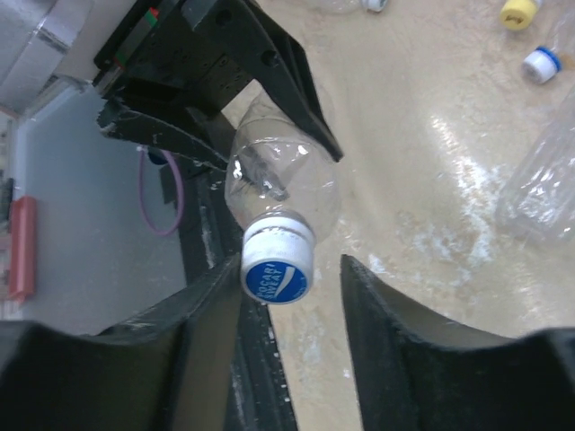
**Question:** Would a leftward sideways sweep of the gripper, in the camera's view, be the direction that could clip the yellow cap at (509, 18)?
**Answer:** no

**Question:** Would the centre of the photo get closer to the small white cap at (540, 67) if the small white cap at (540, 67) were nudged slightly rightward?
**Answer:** no

